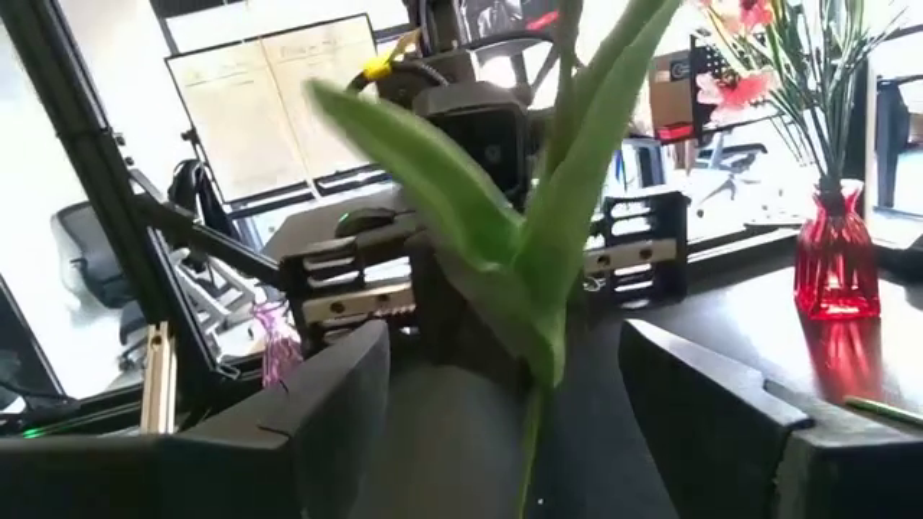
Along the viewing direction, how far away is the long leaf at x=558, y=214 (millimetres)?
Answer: 128 millimetres
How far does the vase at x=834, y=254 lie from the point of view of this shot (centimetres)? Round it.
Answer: 39 centimetres
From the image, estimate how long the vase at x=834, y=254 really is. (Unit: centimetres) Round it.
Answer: 12 centimetres
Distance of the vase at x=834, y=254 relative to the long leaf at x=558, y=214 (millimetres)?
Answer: 383 millimetres
